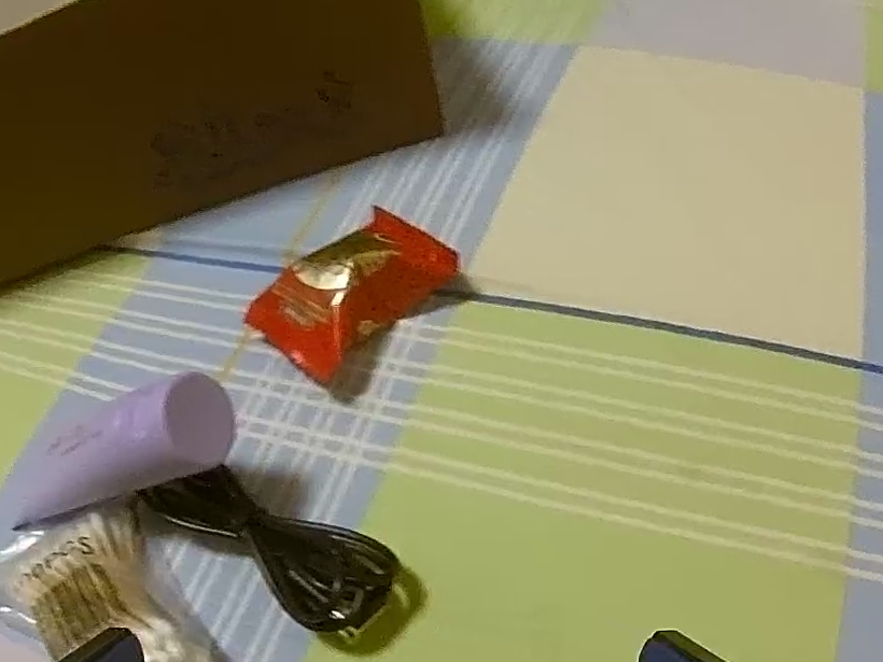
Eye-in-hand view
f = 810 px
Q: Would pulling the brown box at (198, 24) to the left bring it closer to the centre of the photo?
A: No
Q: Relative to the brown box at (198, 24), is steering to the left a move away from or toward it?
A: Toward
